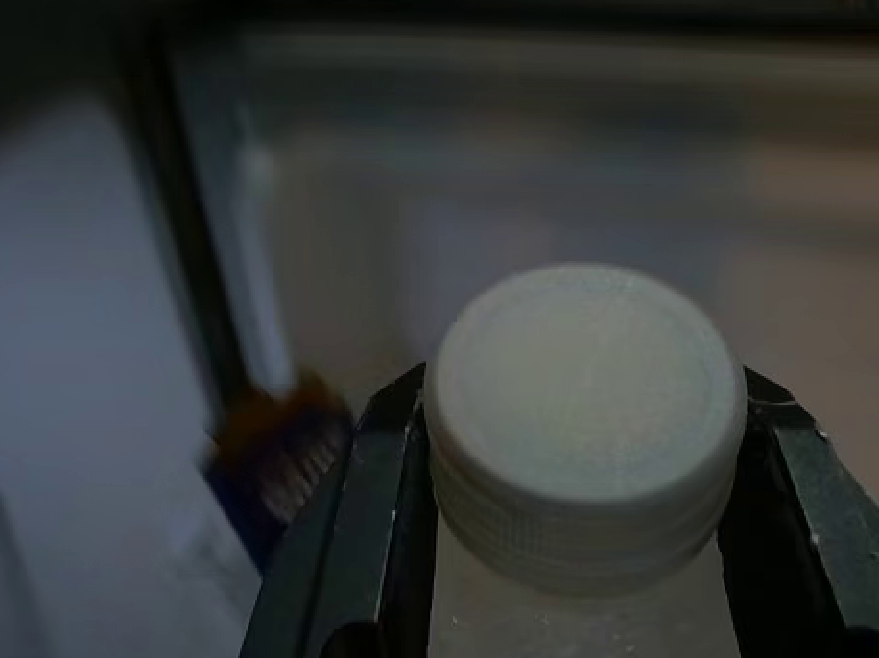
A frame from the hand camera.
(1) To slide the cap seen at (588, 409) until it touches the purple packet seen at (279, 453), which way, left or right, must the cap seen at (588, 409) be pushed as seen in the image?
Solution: Left.
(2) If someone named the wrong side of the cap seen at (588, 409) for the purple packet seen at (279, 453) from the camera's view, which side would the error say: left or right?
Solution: Right.
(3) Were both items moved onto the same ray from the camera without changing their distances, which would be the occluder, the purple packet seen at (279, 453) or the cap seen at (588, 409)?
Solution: The cap.
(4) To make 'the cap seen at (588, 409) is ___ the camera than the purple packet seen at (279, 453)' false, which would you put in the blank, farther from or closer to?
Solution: Farther from.
